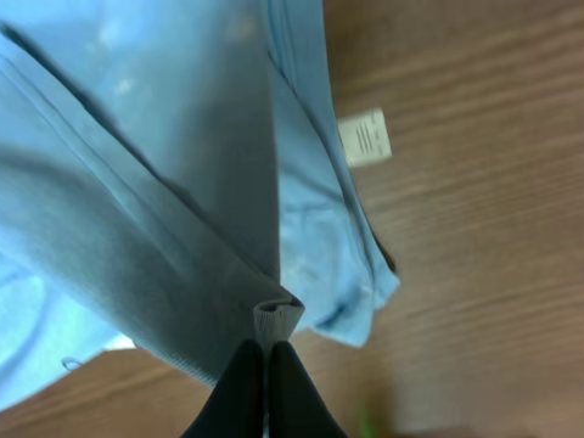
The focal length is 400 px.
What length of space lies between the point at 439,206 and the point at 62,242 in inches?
8.38

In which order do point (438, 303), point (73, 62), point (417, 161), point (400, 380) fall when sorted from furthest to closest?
1. point (400, 380)
2. point (438, 303)
3. point (417, 161)
4. point (73, 62)

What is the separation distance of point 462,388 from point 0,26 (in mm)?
384

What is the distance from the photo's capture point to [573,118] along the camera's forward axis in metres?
0.203

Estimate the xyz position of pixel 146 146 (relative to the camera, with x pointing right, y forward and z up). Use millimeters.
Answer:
(-74, 196, 37)

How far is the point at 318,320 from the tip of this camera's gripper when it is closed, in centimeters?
16.3

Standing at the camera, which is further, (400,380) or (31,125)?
(400,380)

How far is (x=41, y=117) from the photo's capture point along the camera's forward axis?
0.615 ft

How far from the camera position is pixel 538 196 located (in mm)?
228

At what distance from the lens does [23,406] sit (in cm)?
33.5

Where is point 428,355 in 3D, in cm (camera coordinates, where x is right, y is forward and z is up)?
(10.2, 30.2, -10.2)

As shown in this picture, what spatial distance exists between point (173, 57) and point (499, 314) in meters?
0.261

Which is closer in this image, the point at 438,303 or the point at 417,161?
the point at 417,161

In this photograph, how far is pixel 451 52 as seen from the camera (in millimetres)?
184

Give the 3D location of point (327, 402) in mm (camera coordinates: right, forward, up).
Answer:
(30, 336, -155)

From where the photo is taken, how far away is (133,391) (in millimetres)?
323

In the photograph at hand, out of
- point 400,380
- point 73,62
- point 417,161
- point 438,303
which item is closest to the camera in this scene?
point 73,62

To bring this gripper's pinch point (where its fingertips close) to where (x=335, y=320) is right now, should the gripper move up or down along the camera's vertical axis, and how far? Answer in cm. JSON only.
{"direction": "down", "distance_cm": 3.0}

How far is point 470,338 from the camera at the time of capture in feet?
0.959

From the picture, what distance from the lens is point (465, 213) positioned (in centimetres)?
23.3

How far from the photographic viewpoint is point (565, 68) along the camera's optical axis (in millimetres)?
189

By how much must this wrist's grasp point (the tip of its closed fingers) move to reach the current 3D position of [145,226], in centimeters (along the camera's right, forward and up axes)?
(-7.1, 11.1, 3.0)

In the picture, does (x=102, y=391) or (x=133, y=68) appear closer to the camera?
(x=133, y=68)

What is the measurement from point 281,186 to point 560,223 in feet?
0.539

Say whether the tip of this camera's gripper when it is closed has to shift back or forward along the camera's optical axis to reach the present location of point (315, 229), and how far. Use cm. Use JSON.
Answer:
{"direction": "forward", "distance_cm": 13.0}

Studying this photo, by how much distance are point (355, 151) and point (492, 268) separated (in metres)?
0.123

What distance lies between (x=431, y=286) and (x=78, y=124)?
23.0 centimetres
